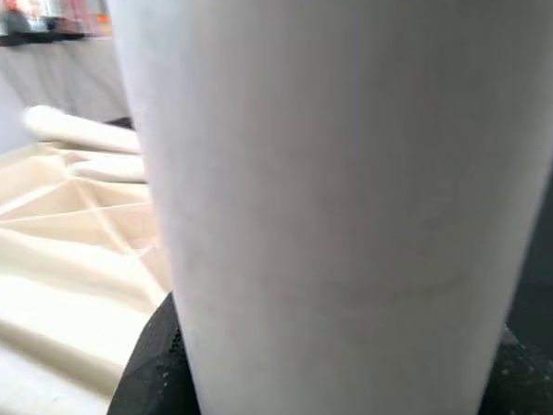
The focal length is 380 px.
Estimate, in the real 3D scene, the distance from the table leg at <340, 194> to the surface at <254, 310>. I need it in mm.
Roughly 21 mm.
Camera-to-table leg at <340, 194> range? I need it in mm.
Roughly 42 mm.
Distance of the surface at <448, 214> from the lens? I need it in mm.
Roughly 44 mm.
